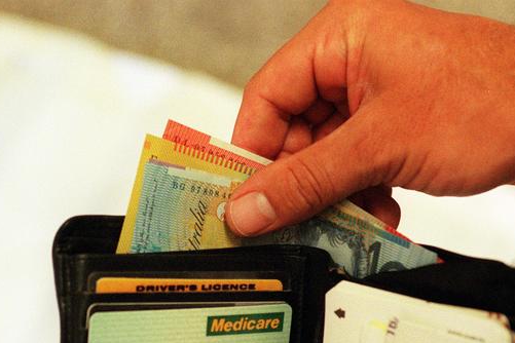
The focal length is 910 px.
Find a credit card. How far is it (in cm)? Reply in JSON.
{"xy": [187, 334], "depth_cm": 36.3}
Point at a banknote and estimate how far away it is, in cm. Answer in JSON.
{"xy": [207, 228], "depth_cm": 39.7}
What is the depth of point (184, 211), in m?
0.39
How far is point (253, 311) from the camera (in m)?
0.37
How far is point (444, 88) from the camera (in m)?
0.39
